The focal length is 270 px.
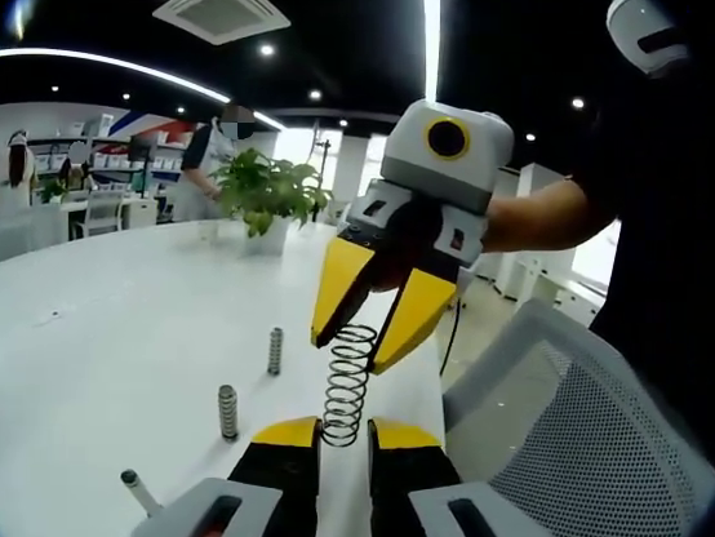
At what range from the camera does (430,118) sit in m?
0.15

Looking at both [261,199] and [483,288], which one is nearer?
[261,199]

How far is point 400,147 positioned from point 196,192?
1.53 m

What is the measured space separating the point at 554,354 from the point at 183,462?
1.165ft

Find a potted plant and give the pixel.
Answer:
[266, 191]

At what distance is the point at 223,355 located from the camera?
11.62 inches

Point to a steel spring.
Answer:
(347, 385)

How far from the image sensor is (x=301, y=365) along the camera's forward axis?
31.4 cm

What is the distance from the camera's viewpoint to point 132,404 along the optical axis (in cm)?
16.9

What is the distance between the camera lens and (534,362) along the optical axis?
23.6cm

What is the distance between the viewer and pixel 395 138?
16.3cm

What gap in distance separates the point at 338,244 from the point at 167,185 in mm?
5396

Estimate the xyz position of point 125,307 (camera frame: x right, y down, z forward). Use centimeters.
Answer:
(-37.8, 5.4, 32.5)

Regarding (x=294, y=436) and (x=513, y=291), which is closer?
(x=294, y=436)

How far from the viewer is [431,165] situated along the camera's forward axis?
16.0cm

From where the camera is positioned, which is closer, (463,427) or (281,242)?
(463,427)

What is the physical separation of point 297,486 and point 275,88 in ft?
17.25

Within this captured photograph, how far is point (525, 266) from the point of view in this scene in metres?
4.04

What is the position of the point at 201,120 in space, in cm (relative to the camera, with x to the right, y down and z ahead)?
(-309.6, -308.2, 430.9)
